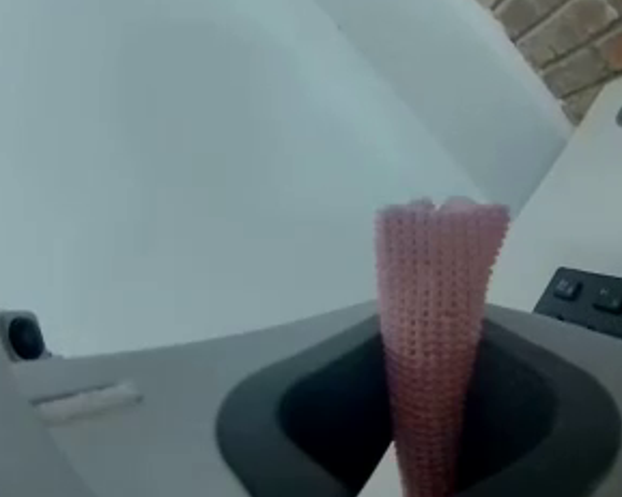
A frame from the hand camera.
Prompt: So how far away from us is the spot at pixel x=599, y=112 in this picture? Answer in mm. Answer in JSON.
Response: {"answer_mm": 236}

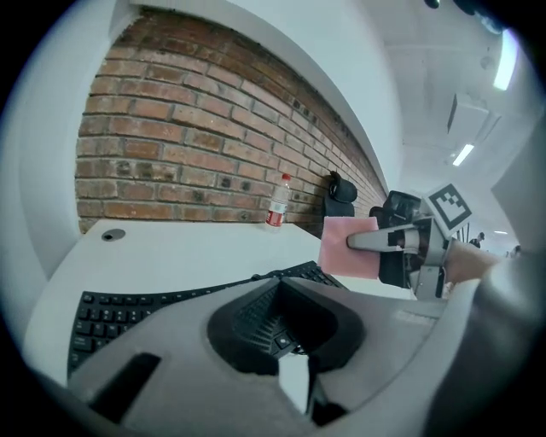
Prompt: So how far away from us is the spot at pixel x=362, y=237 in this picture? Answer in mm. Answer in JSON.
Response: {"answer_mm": 174}

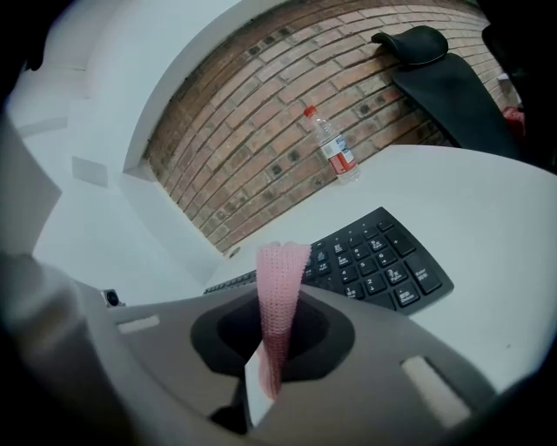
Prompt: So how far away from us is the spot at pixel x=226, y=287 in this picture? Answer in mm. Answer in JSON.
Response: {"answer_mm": 252}

